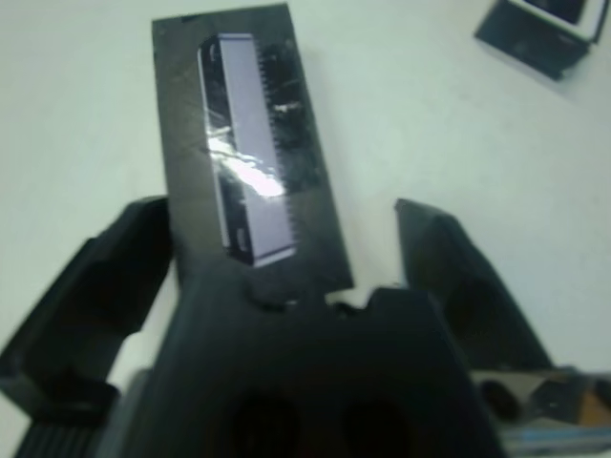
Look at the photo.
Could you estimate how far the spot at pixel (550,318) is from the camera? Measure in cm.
It's roughly 12.2 cm from the lens.
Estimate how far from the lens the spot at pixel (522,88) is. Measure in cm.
Estimated at 14.6 cm.
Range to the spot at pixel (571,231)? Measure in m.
Approximately 0.129 m.
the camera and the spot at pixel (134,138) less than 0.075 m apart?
no
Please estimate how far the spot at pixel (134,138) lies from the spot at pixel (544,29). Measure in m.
I get 0.207 m.
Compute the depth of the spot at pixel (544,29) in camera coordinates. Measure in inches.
It's about 5.3 in away.
